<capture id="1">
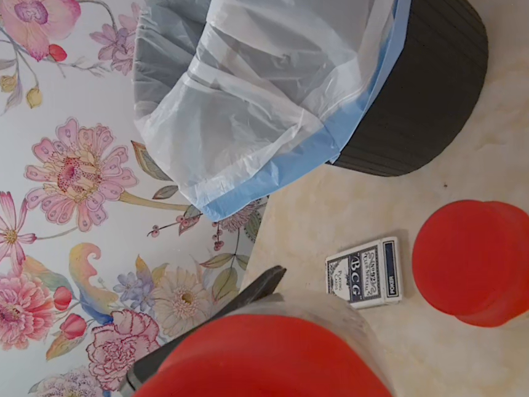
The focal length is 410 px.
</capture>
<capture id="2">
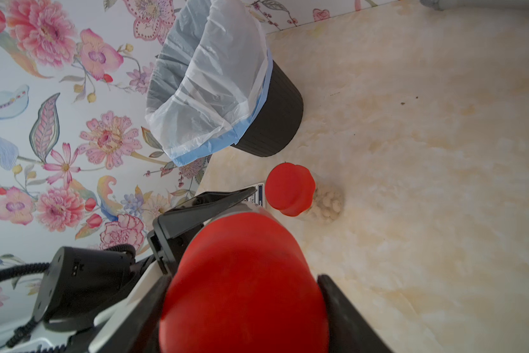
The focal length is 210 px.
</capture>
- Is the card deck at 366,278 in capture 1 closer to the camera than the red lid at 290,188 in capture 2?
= No
